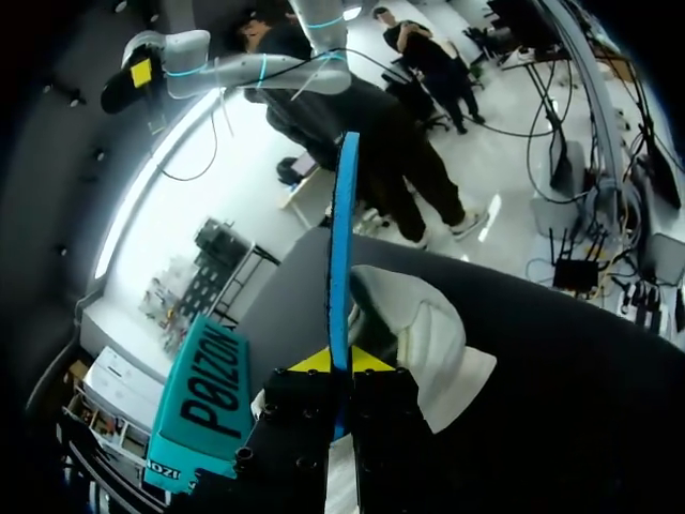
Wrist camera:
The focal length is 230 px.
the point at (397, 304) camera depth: 0.11m
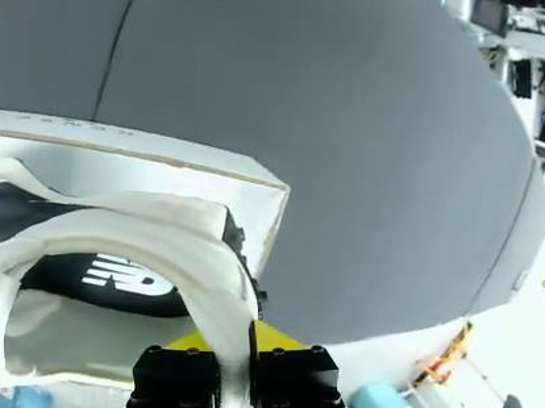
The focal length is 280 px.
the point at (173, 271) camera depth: 0.09m
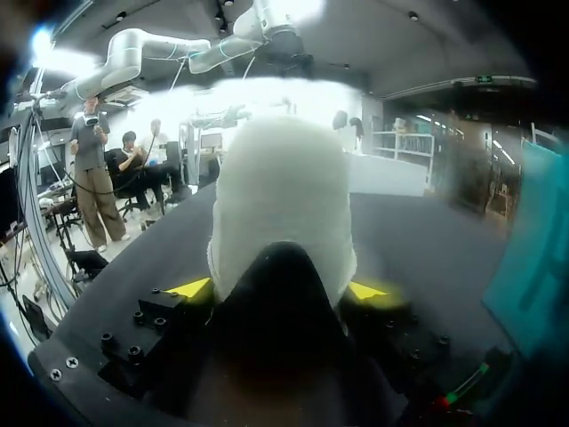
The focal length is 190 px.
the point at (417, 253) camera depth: 0.18m
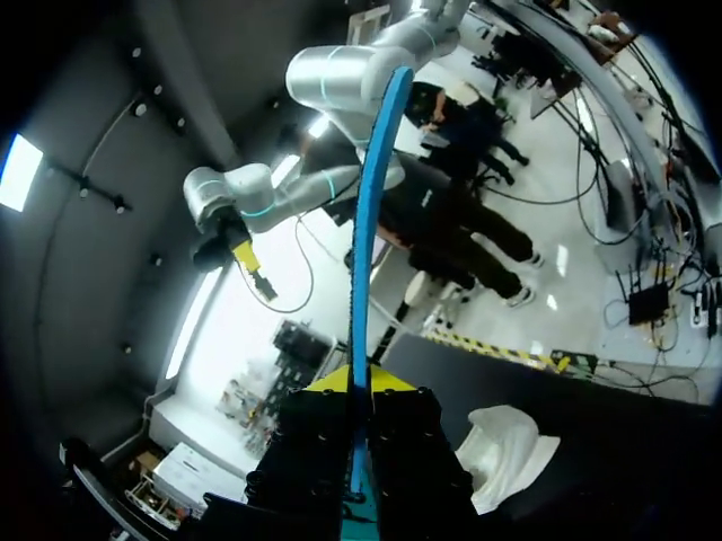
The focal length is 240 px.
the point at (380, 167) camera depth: 0.08m
